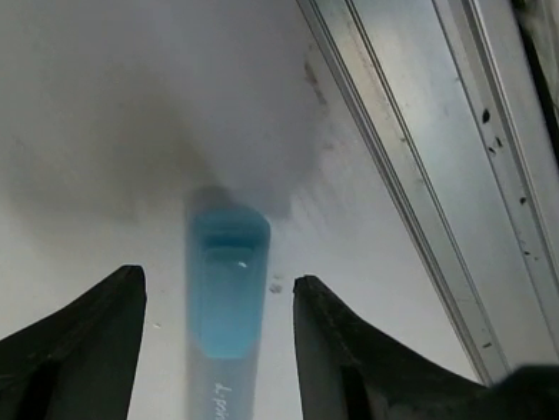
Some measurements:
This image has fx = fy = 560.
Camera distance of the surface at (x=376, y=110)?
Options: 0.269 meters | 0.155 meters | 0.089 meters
0.155 meters
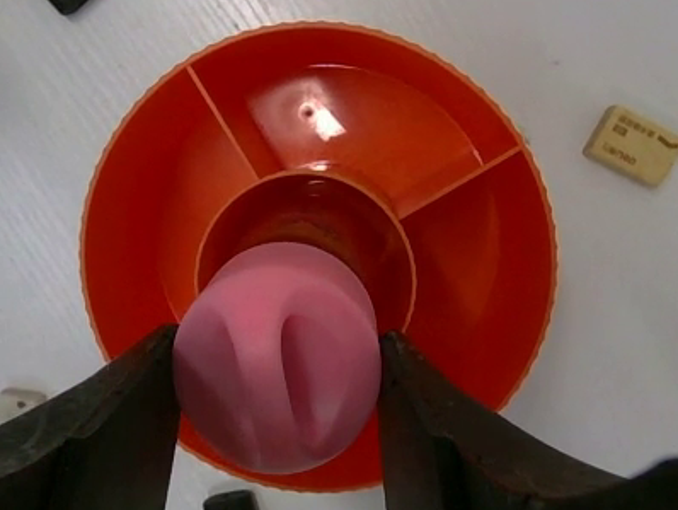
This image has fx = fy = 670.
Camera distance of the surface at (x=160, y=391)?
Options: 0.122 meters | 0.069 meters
0.122 meters
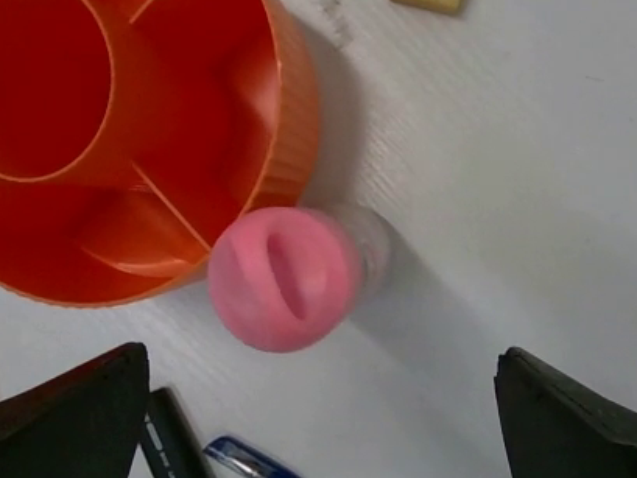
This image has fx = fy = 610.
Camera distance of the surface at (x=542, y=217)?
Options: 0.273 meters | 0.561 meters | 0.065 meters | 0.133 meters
0.273 meters
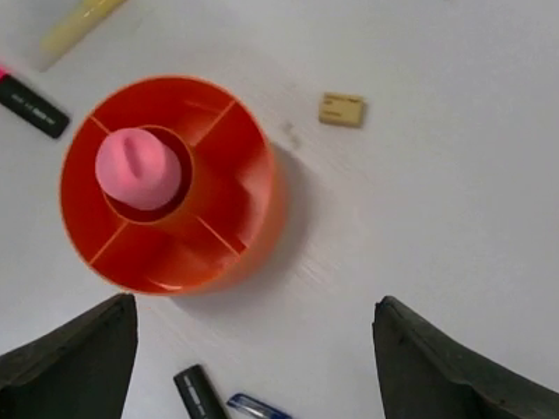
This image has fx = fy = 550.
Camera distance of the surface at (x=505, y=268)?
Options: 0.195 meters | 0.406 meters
0.406 meters
